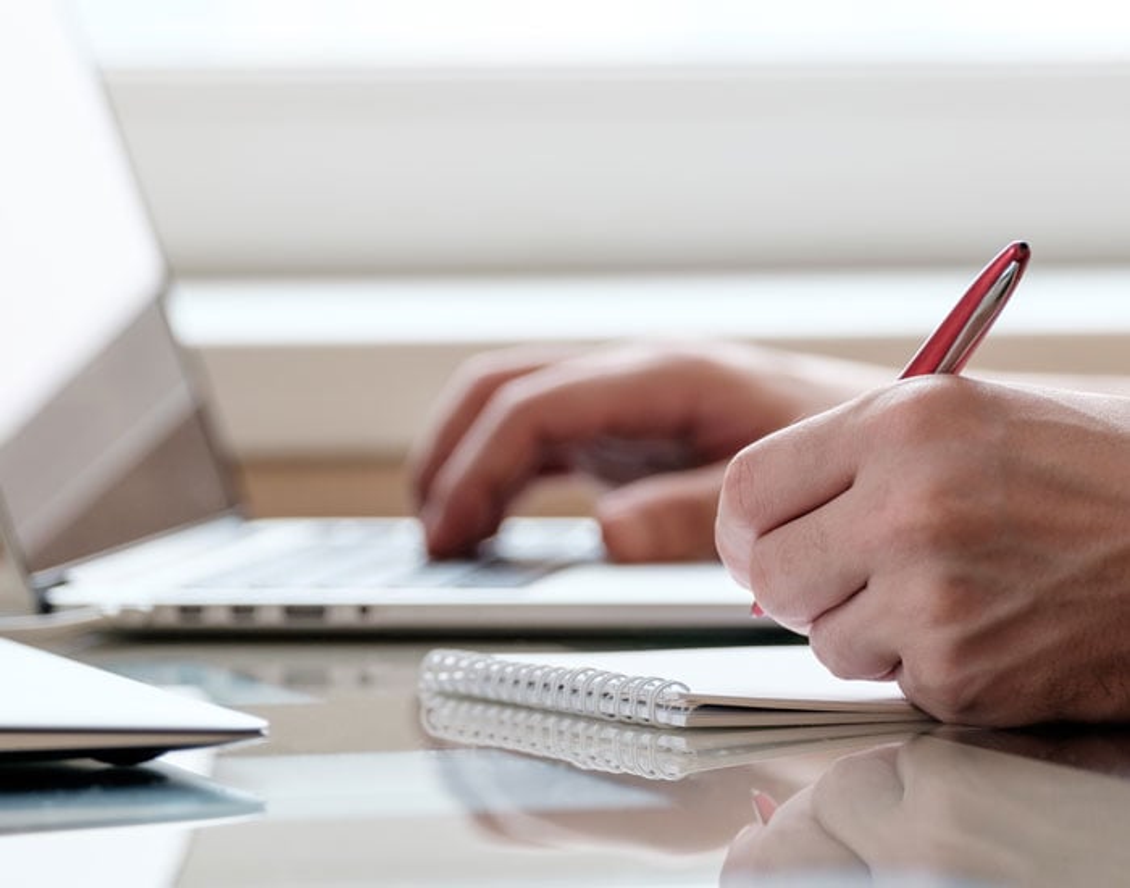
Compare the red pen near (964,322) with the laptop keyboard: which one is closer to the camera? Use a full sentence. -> Between the red pen near (964,322) and the laptop keyboard, the one closer to the camera is the red pen.
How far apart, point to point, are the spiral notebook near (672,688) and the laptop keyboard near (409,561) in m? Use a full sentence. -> Between the spiral notebook near (672,688) and the laptop keyboard near (409,561), the distance is 0.266m.
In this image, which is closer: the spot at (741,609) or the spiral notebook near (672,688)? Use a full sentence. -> Of the spot at (741,609) and the spiral notebook near (672,688), nearest the camera position is the spiral notebook near (672,688).
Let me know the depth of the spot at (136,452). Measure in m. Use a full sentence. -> The estimated depth of the spot at (136,452) from the camera is 0.935m.
